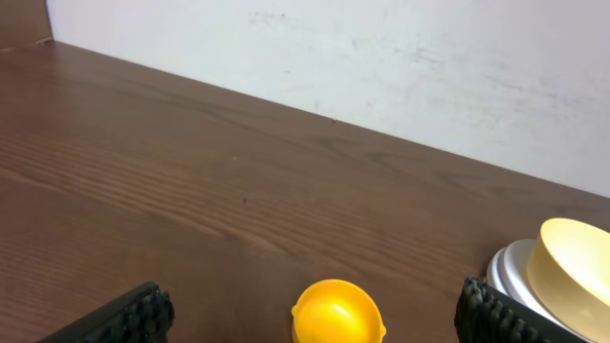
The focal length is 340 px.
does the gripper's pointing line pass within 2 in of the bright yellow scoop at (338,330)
No.
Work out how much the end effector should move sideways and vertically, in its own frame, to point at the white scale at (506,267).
7.2 in to the right, 5.5 in down.
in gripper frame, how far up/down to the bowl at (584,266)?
5.6 in down.
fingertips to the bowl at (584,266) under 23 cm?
No.
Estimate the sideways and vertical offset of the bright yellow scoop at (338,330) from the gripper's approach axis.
0.7 in to the right, 5.5 in down.
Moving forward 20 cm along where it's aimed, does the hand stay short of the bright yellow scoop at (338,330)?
No.
